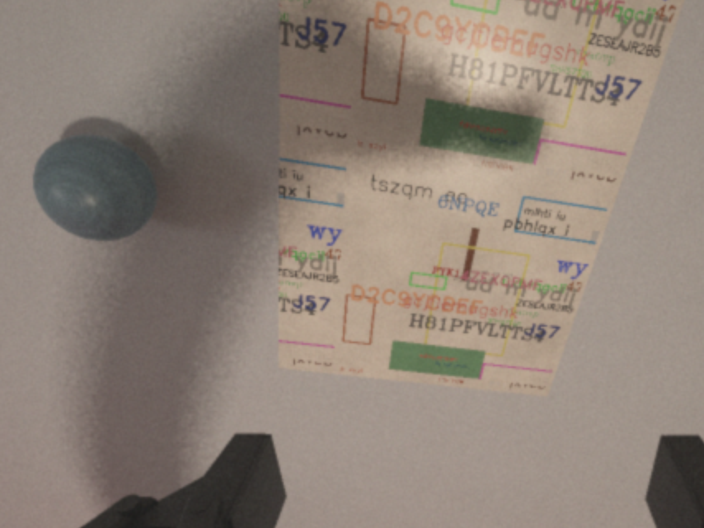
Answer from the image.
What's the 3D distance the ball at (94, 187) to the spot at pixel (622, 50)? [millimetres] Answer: 288mm
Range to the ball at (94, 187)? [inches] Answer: 11.8in
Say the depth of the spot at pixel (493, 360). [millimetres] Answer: 378mm
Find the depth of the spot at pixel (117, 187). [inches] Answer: 12.0in
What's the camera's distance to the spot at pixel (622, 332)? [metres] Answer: 0.355m
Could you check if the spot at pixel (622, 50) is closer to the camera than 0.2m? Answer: no
